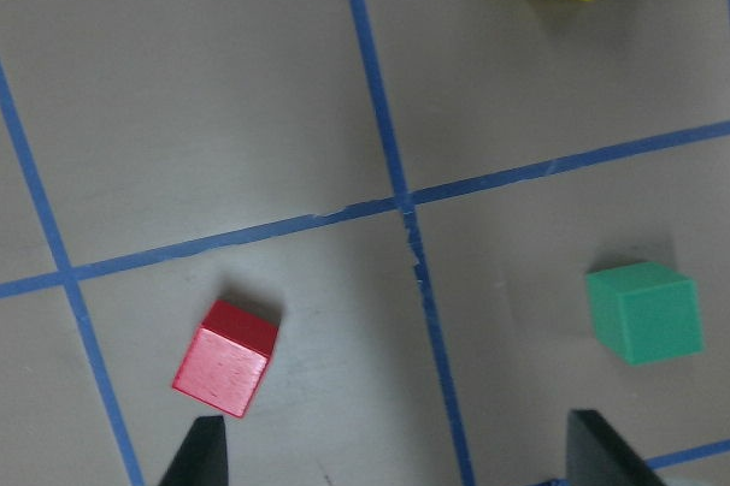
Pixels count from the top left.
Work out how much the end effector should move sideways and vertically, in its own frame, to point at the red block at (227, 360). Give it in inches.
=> 3.6 inches to the left; 2.0 inches down.
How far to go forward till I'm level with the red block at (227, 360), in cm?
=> Approximately 19.3 centimeters.
